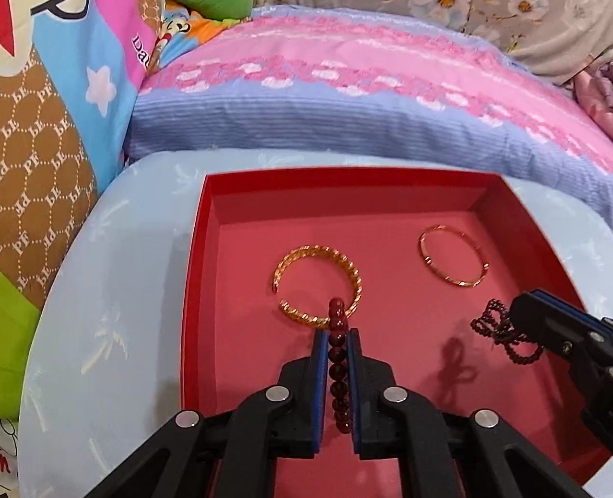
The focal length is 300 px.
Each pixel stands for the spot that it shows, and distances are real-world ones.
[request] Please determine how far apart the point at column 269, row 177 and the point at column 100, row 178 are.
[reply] Straight line: 20.6 cm.
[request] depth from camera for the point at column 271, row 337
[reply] 17.0 cm from the camera.
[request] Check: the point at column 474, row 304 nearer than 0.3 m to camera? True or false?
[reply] true
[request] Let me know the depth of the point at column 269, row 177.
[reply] About 19.5 cm.
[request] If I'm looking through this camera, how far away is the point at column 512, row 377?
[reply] Maybe 15.0 cm.
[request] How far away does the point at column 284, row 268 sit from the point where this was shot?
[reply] The camera is 19.8 cm from the point at column 284, row 268.
